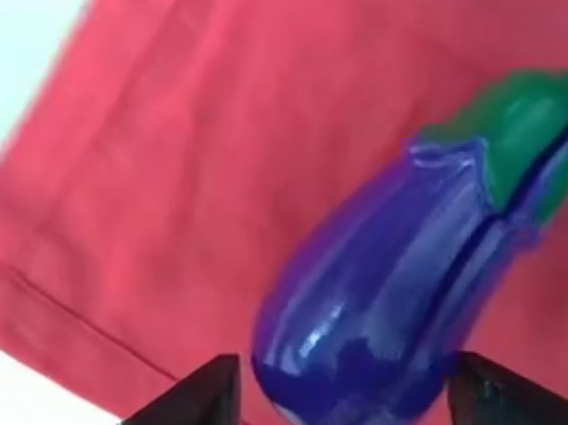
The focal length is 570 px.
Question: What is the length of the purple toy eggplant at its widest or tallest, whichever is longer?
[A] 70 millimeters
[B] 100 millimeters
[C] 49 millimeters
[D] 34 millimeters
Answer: [A] 70 millimeters

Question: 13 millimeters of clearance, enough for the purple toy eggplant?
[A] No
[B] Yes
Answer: [A] No

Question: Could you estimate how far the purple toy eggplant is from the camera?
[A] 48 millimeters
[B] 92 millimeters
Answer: [B] 92 millimeters

